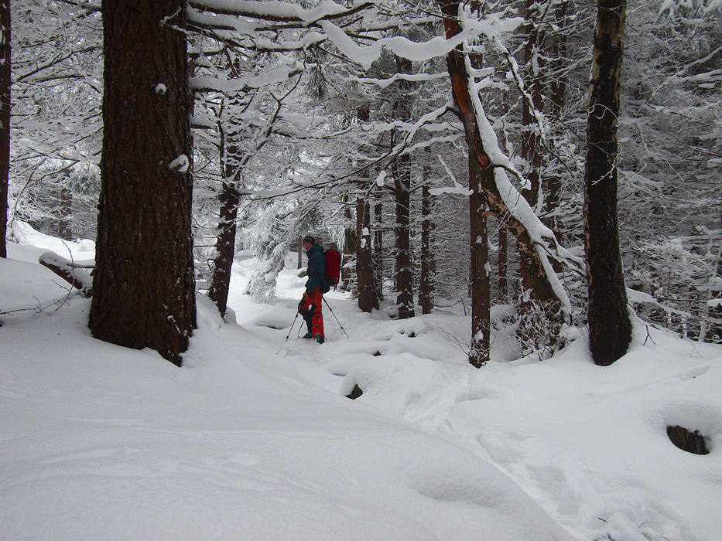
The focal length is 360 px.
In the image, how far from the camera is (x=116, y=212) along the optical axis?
2818 mm

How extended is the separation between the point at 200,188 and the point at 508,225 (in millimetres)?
6010

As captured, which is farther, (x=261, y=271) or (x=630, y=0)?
(x=261, y=271)

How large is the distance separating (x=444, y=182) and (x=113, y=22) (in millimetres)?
9489

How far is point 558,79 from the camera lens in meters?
7.30

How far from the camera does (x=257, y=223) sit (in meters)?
12.6

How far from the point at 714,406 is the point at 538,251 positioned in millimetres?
2486

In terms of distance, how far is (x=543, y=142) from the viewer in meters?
4.75

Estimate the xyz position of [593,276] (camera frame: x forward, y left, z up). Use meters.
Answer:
(4.00, -2.55, -0.06)

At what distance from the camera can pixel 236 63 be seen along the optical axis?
511cm

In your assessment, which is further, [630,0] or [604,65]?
[630,0]

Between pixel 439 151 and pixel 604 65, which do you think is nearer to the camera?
pixel 604 65

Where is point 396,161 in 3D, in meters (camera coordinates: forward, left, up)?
(8.72, -0.85, 2.62)

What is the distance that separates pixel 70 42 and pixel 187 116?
13.3 feet

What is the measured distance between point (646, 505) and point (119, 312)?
3654 millimetres

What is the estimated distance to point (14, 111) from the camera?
21.3 feet

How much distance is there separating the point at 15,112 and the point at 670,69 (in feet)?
50.9

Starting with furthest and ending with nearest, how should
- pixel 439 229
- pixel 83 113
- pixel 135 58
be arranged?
pixel 439 229 → pixel 83 113 → pixel 135 58

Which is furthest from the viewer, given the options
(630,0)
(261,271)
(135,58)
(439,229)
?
(261,271)

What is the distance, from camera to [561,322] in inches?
179

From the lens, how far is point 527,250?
462cm

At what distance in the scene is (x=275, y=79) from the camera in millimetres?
3342

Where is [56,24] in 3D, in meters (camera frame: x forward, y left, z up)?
(5.36, 4.48, 3.62)
